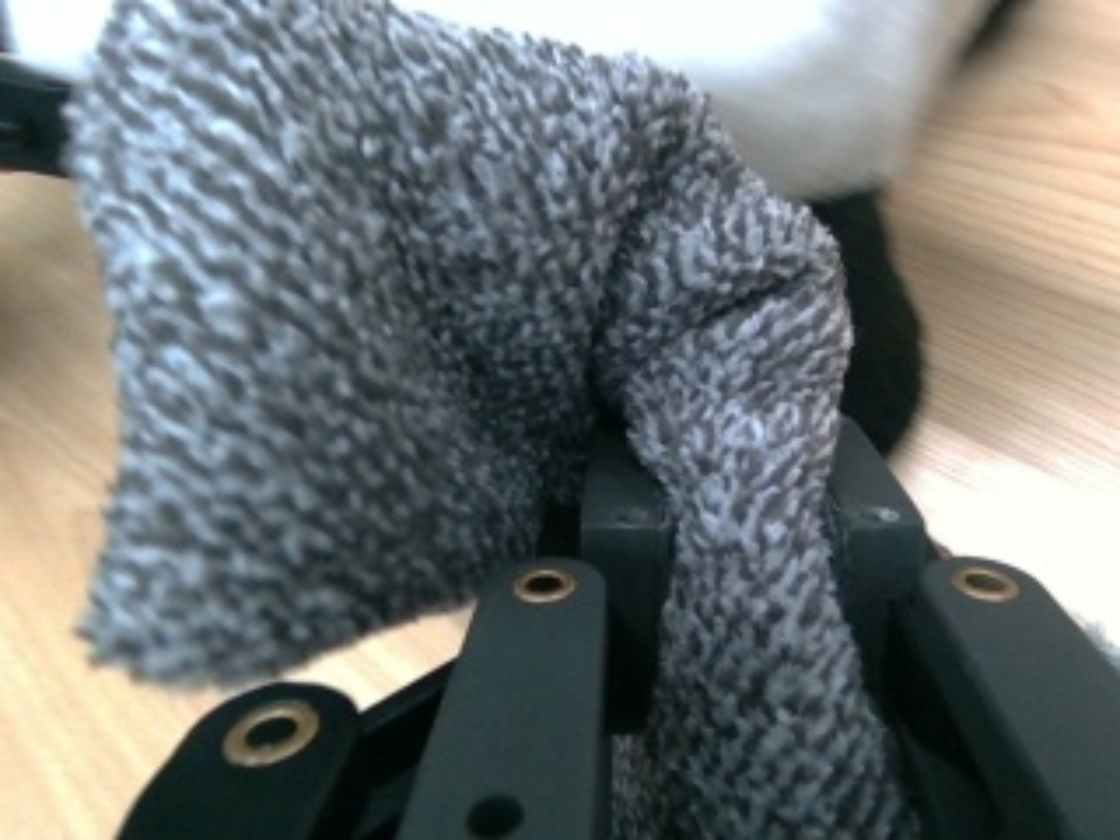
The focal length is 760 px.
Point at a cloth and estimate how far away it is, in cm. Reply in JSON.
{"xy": [386, 351], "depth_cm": 7.3}
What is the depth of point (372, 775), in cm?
6.0
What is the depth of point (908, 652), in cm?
7.1
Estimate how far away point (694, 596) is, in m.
0.074
